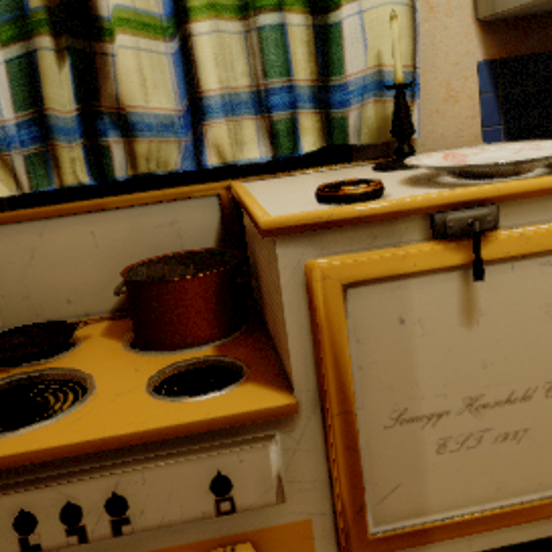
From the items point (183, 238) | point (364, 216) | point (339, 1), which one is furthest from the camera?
point (183, 238)

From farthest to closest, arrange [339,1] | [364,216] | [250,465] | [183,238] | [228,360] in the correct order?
[183,238]
[339,1]
[228,360]
[250,465]
[364,216]

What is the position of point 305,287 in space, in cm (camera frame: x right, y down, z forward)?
(4, 1, 98)

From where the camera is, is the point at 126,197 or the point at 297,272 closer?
the point at 297,272

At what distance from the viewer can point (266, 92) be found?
144 cm

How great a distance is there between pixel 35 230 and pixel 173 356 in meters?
0.48

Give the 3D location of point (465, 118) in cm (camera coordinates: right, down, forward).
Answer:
(47, -40, 160)

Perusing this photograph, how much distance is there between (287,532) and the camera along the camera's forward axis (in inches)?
42.4

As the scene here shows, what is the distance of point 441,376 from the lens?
1.04 m

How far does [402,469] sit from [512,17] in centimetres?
111

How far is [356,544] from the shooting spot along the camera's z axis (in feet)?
3.54

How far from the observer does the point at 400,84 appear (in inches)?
52.6

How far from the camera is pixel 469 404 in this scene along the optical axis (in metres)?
1.06

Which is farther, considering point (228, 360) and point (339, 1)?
point (339, 1)

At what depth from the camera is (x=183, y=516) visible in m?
1.02

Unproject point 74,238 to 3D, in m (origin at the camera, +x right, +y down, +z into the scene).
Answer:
(-0.46, -0.09, 1.48)

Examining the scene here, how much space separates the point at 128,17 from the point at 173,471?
0.93 m

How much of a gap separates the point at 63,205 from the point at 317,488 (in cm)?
83

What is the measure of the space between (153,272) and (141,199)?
0.17m

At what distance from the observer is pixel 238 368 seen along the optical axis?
3.86ft

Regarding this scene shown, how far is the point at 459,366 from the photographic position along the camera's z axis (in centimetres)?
104

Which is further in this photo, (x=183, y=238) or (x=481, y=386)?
(x=183, y=238)

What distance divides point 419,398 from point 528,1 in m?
0.86
